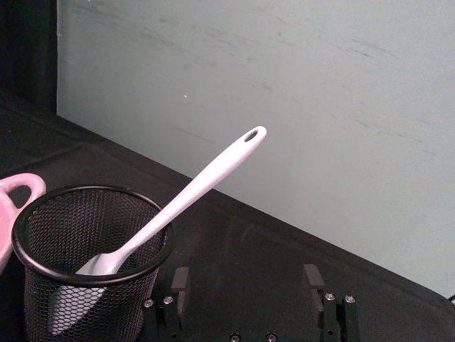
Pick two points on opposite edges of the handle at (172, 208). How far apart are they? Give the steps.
Actual size ≈ 12.6 cm
Opposite edges: (122, 252), (264, 128)
Size in the image = √((264 − 122)² + (252 − 128)²) = 189 px
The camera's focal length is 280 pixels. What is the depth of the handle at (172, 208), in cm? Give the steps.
Depth = focal length × actual size ÷ size in the image = 280 × 12.6 ÷ 189 = 18.7 cm
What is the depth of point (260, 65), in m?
0.650
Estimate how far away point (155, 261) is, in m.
0.159
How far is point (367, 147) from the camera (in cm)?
64.6
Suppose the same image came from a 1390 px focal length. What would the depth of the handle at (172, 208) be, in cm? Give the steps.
Depth = focal length × actual size ÷ size in the image = 1390 × 12.6 ÷ 189 = 92.7 cm
